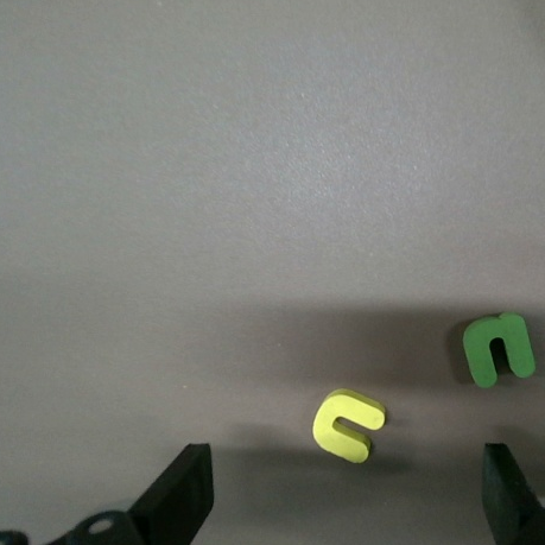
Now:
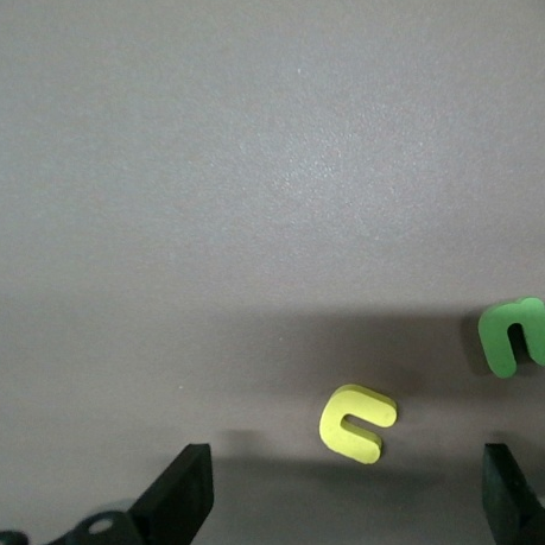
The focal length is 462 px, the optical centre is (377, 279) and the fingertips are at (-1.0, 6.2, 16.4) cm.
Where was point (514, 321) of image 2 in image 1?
[496, 335]
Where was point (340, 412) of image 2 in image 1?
[332, 415]
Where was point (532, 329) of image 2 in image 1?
[513, 343]
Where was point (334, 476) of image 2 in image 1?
[326, 472]
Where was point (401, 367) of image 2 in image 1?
[390, 373]
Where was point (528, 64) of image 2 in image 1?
[518, 96]
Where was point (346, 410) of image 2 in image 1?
[338, 413]
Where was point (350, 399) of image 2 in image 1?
[342, 403]
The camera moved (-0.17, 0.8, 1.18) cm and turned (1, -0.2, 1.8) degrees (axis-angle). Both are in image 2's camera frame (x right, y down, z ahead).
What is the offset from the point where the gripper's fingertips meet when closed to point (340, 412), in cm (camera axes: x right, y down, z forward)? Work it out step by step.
Same point in image 1: (332, 415)
Lens distortion: small
Corrected for the turn = (332, 415) rotated by (-1, 0.2, -1.8) degrees = (338, 425)
Disparity in y = 425 - 412 = 13 px
Pixels from centre = 425 - 279 = 146 px
Depth = (focal length * move down - pixels from centre * move ahead) / disparity = (462 * 0.8 - 146 * 1.18) / 13 = (369.6 - 172.28) / 13 = 197.32 / 13 = 15.2 cm
Right of the camera = (x - centre x) * depth / focal length = (340 - 377) * 15.2 / 462 = -1.2 cm
Down from the camera = (y - centre y) * depth / focal length = (412 - 279) * 15.2 / 462 = 4.4 cm
From the fingertips = (right, down, depth) - fingertips = (-1.2, 4.4, 15.2) - (-1.0, 6.2, 16.4) = (-0.2, -1.8, -1.2) cm
Is that point where the fingertips would close? no
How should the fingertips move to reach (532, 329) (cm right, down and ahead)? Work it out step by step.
Same point in image 1: (513, 343)
Lens distortion: small
Corrected for the turn = (513, 343) rotated by (-1, 0.2, -1.8) degrees = (517, 347)
Disparity in y = 347 - 329 = 18 px
Pixels from centre = 347 - 279 = 68 px
Depth = (focal length * move down - pixels from centre * move ahead) / disparity = (462 * 0.8 - 68 * 1.18) / 18 = (369.6 - 80.24) / 18 = 289.36 / 18 = 16.1 cm
Right of the camera = (x - centre x) * depth / focal length = (532 - 377) * 16.1 / 462 = 5.4 cm
Down from the camera = (y - centre y) * depth / focal length = (329 - 279) * 16.1 / 462 = 1.7 cm
From the fingertips = (right, down, depth) - fingertips = (5.4, 1.7, 16.1) - (-1.0, 6.2, 16.4) = (6.4, -4.5, -0.3) cm
Is that point where the fingertips would close? no
